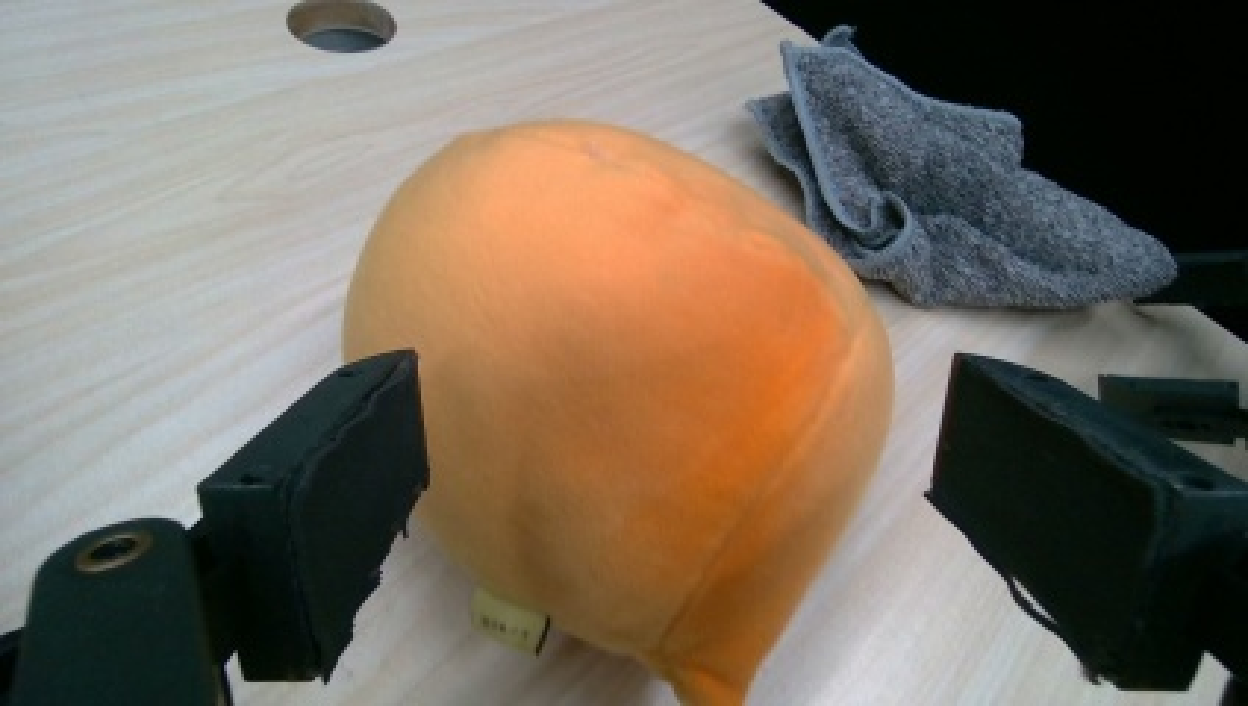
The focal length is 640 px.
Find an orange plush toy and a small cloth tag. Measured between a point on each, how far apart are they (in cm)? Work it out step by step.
Orange plush toy: pixel (619, 398), depth ~ 12.3 cm
Small cloth tag: pixel (507, 625), depth ~ 13.1 cm
Gap in the image plane ~ 5.3 cm
Depth gap = 13.1 - 12.3 = 0.8 cm
Straight-line distance = sqrt(gap in the image plane**2 + depth gap**2) = sqrt(5.3**2 + 0.8**2) = 5.4 cm
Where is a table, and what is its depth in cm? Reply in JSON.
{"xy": [145, 222], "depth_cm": 22.2}
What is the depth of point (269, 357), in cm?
20.3
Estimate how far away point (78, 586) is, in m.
0.056
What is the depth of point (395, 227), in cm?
13.8
